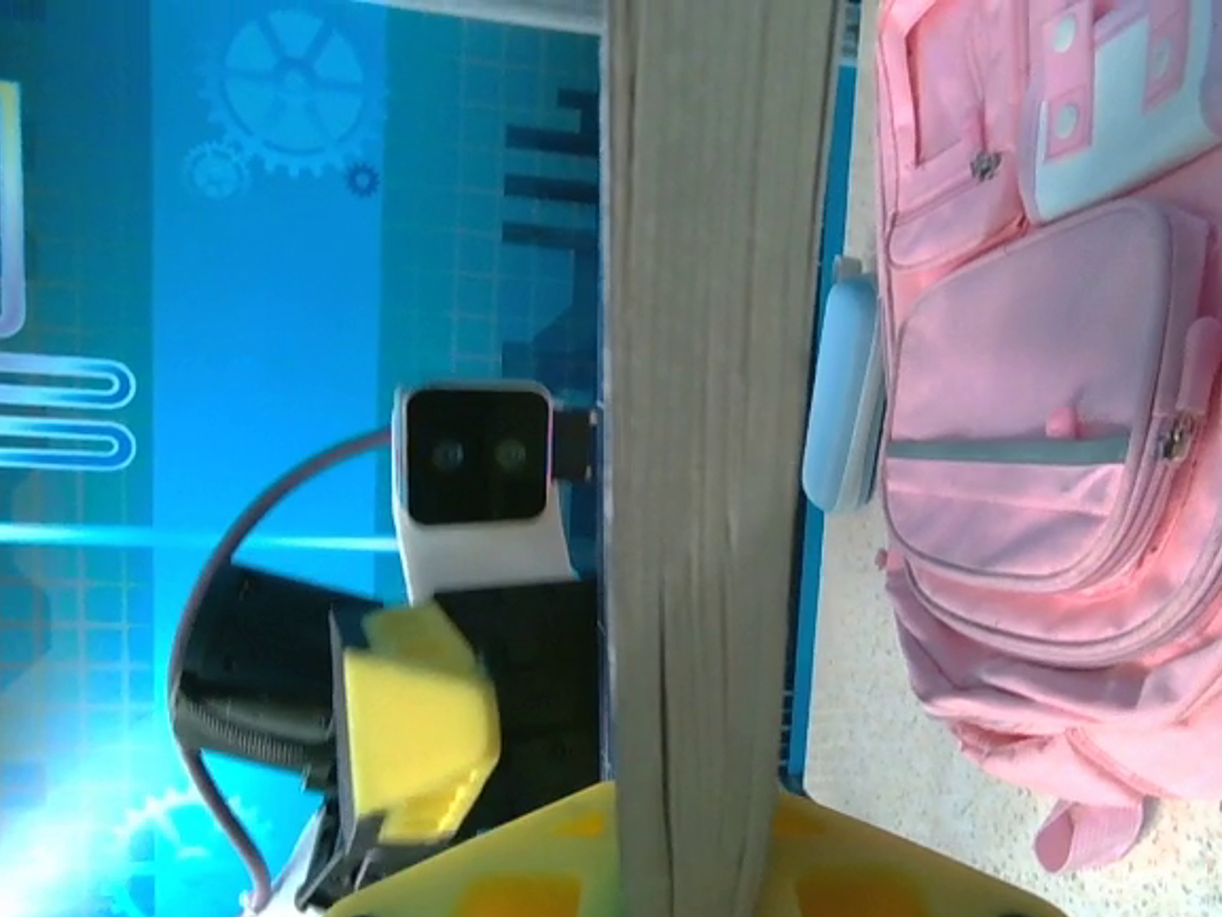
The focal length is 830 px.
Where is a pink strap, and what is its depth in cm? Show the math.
Position in the image: (1079, 835)
Edge pixels: (1036, 837), (1138, 837)
Apparent span = 1138 − 1036 = 102 px
True span ≈ 4.5 cm
Depth = focal length × true span ÷ apparent span = 830 × 4.5 ÷ 102 = 36.6 cm
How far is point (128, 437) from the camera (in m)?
0.720
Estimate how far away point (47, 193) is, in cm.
69.1
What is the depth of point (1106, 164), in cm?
30.8
